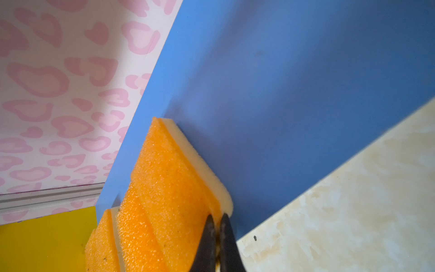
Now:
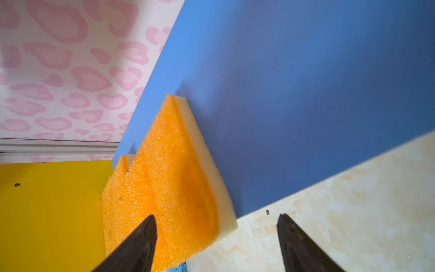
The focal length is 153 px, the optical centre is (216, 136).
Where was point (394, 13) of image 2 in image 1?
[294, 92]
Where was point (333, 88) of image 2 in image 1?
[268, 142]
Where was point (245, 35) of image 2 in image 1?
[205, 96]
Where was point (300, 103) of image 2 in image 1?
[248, 153]
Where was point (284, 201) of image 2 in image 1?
[268, 225]
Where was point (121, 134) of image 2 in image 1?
[105, 174]
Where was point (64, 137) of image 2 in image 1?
[42, 186]
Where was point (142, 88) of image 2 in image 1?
[125, 127]
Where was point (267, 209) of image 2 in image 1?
[254, 235]
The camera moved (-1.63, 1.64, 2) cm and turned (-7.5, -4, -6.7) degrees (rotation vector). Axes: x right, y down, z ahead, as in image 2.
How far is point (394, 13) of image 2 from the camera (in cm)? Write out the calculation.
Same point in image 1: (294, 92)
Lens distortion: small, but non-square pixels can throw off triangulation
Depth ≈ 5.9 cm
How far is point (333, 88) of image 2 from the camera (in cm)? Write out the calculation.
Same point in image 1: (268, 142)
Lens distortion: small
Without the rotation = (268, 142) rotated by (7.5, 4, 6.7) degrees = (280, 129)
Parallax in x = 280 - 333 = -53 px
Pixels from centre = 280 - 216 = 64 px
Depth = (focal length * move right - pixels from centre * move ahead) / parallax = (153 * (-1.63) - 64 * 2) / (-53) = (-249.39 - 128) / (-53) = -377.39 / (-53) = 7.1 cm
